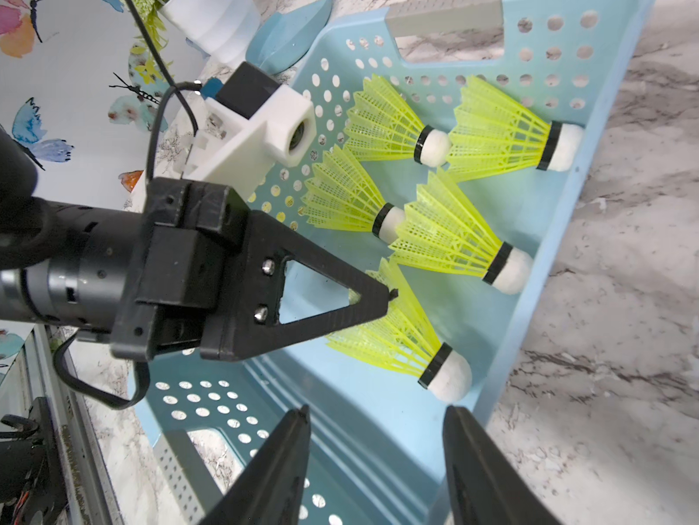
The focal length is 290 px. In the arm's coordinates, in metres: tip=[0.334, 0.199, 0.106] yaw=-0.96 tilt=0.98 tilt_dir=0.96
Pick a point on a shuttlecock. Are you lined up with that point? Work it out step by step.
Shuttlecock: at (387, 134)
Where the gripper would land, going straight down: (446, 419)
Gap right in the picture ≈ -0.015 m
Gap up in the picture ≈ 0.183 m
Picture right, in the arm's axes = (cos(yaw), sin(yaw)) = (cos(-0.96), sin(-0.96)) = (0.574, -0.819)
Picture up, in the arm's axes = (-sin(yaw), cos(yaw)) = (0.819, 0.574)
Move = gap right × picture right + gap up × picture up = -0.015 × (0.574, -0.819) + 0.183 × (0.819, 0.574) = (0.141, 0.117) m
New position = tip + move = (0.334, 0.199) + (0.141, 0.117) = (0.475, 0.316) m
Length of the move = √(0.141² + 0.117²) = 0.183 m
Lined up (within 0.02 m)? 0.183 ≥ 0.02, so no
